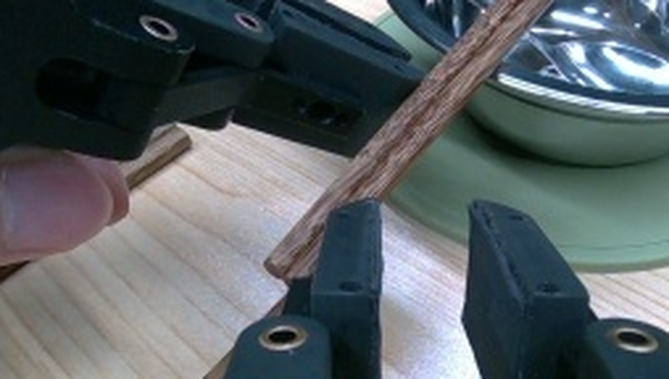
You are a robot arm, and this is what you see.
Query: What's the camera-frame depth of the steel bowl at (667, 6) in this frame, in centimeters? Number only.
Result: 20.1
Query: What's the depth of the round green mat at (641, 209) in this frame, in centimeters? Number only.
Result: 16.7
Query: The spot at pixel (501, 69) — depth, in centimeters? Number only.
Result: 13.9
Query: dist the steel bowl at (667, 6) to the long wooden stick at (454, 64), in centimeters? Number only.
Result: 12.8
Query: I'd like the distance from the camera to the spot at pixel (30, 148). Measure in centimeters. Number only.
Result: 9.2
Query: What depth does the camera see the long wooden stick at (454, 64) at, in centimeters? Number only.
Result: 12.4
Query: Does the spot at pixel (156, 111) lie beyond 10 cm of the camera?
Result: No.
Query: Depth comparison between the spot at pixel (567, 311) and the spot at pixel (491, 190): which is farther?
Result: spot at pixel (491, 190)
